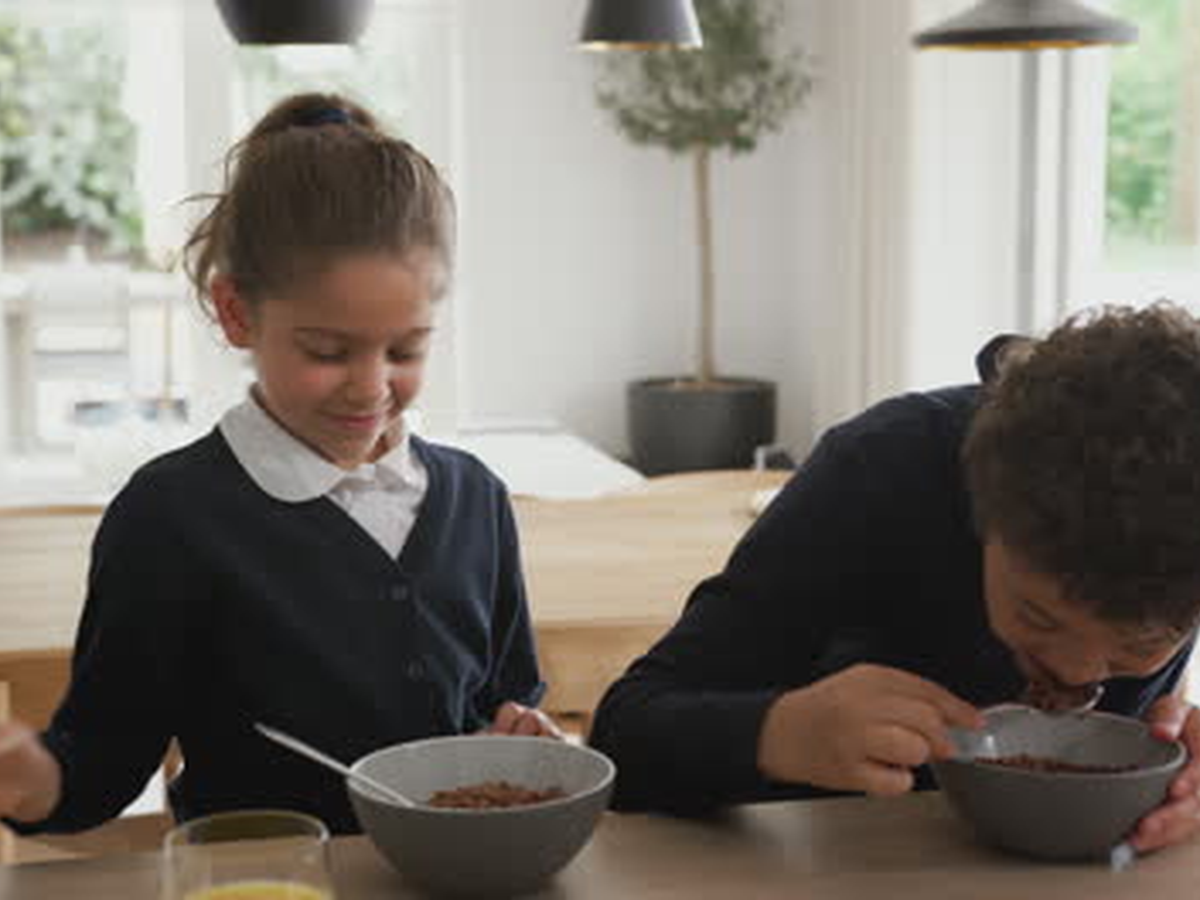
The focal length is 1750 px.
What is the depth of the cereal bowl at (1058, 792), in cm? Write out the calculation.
Endpoints: (933, 771), (1168, 792)
Physical size ≈ 14.4 cm
Size in pixels = √((1168 - 933)² + (792 - 771)²) = 236 px
Depth = focal length × physical size / size in pixels = 1750 × 14.4 / 236 = 106.8 cm
